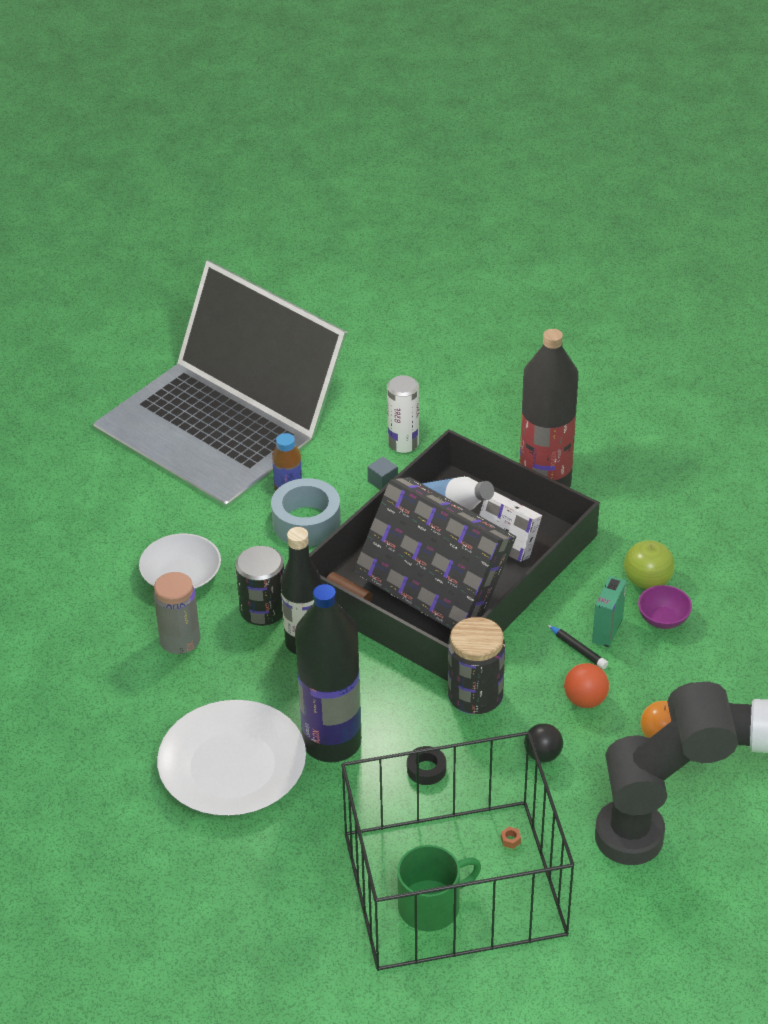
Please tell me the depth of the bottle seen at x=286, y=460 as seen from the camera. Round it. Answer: 3.3 meters.
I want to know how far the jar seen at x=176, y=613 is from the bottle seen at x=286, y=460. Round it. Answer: 0.4 meters.
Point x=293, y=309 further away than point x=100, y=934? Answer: Yes.
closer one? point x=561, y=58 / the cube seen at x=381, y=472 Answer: The cube seen at x=381, y=472.
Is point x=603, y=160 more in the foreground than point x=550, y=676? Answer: No.
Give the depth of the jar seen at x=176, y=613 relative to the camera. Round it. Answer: 3.0 meters.
